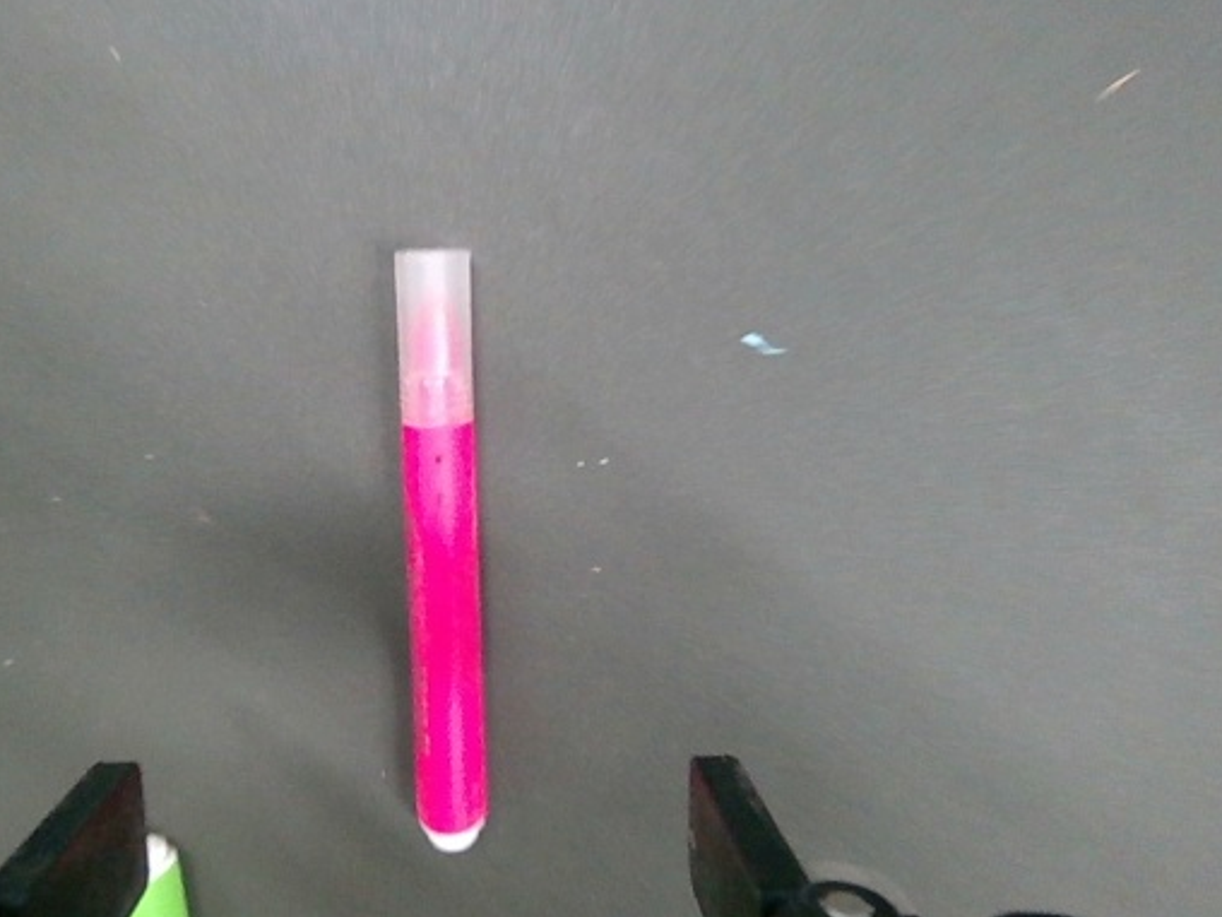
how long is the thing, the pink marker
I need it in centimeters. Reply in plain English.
Roughly 13.1 cm.

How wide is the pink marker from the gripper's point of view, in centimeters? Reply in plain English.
That'd be about 1.5 cm.

